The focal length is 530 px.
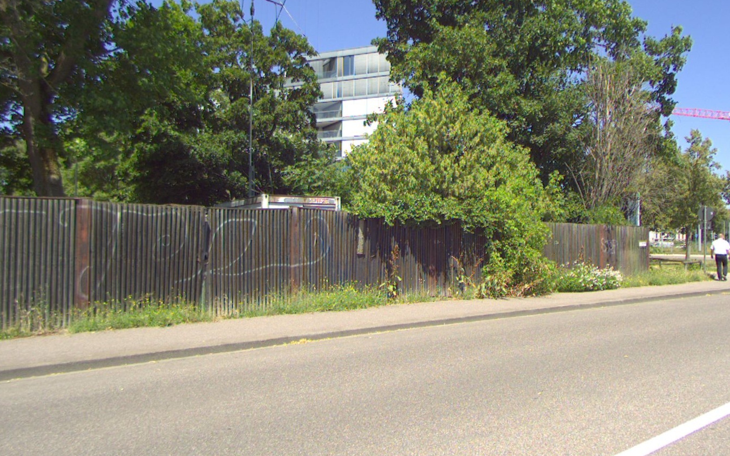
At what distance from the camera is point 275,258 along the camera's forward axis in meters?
10.8

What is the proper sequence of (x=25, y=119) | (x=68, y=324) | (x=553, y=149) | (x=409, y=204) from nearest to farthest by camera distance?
(x=68, y=324) → (x=409, y=204) → (x=25, y=119) → (x=553, y=149)

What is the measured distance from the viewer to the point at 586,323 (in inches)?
383

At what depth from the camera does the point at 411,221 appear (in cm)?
1297

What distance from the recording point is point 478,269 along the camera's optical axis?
47.5 ft

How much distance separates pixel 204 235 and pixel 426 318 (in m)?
4.40

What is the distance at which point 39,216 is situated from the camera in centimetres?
832

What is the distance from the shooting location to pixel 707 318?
1038 centimetres

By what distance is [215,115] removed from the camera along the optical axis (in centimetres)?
2999

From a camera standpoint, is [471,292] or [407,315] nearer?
[407,315]

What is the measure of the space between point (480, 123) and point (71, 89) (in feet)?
40.8

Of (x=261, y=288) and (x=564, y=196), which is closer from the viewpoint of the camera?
(x=261, y=288)

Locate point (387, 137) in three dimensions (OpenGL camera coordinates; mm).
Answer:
(725, 2799, -17074)

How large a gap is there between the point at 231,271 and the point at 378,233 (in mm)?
3709

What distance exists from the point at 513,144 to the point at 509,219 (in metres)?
4.37

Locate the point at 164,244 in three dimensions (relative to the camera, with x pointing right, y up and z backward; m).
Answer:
(-3.55, -0.29, -9.38)

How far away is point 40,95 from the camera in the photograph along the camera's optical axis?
1592cm

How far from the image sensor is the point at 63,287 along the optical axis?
337 inches

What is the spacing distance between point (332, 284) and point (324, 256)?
2.08 ft

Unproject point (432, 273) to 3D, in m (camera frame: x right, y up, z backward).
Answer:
(1.72, -1.12, -13.63)

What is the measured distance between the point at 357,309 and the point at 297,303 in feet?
4.00

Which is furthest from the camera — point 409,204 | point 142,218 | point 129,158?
point 129,158

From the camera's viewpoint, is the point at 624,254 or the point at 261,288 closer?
the point at 261,288
